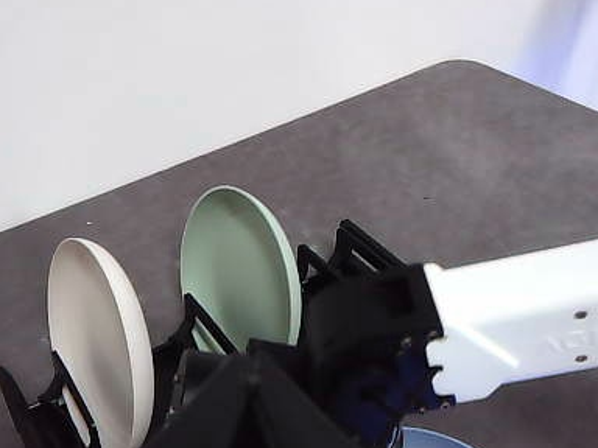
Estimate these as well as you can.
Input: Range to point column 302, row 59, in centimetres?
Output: 106.3 centimetres.
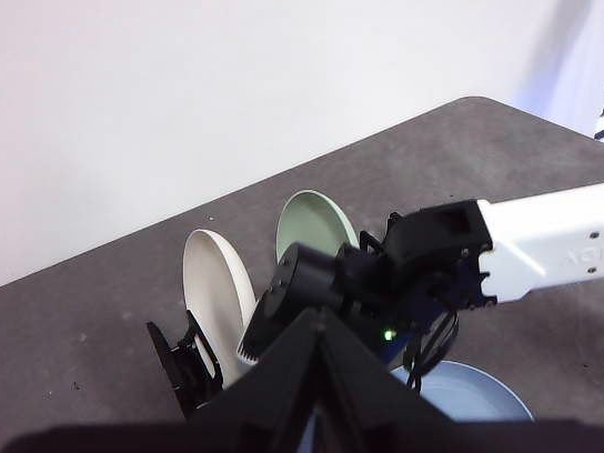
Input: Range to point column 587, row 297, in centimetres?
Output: 70.4 centimetres.
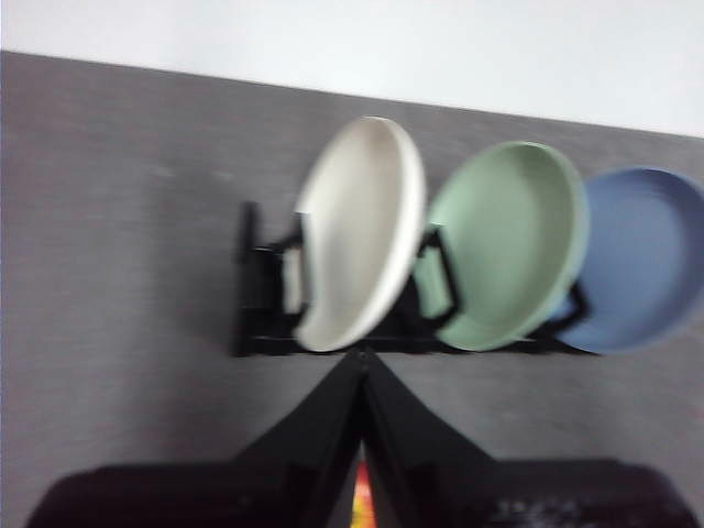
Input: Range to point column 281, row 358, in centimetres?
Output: 45.6 centimetres.
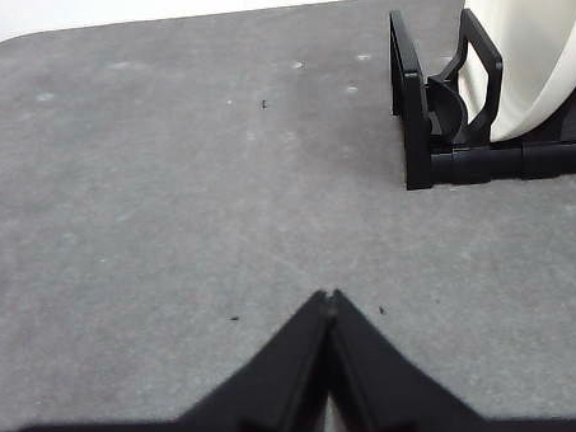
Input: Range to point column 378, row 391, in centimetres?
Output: 8.5 centimetres.
